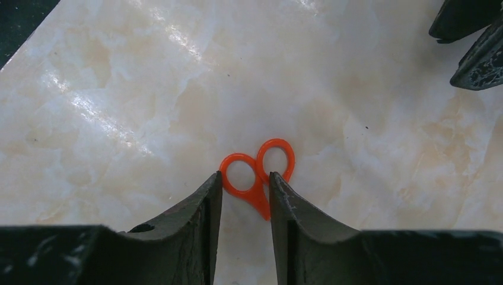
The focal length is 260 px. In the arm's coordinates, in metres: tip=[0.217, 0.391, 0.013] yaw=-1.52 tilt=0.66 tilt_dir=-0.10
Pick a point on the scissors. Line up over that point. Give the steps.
Scissors: at (259, 195)
Where the gripper would land: (244, 177)
Error right in the image ≈ 0.009 m
Error up in the image ≈ -0.012 m
Image right, in the arm's axes = (cos(yaw), sin(yaw)) = (cos(-1.52), sin(-1.52)) = (0.051, -0.999)
Image up, in the arm's axes = (-sin(yaw), cos(yaw)) = (0.999, 0.051)
Move = error right * image right + error up * image up = 0.009 * (0.051, -0.999) + (-0.012) * (0.999, 0.051) = (-0.012, -0.010) m
Target = tip + move = (0.217, 0.391) + (-0.012, -0.010) = (0.205, 0.381) m
Length of the move = sqrt((-0.012)^2 + (-0.010)^2) = 0.016 m
Lined up already (within 0.02 m)? 0.016 < 0.02, so yes
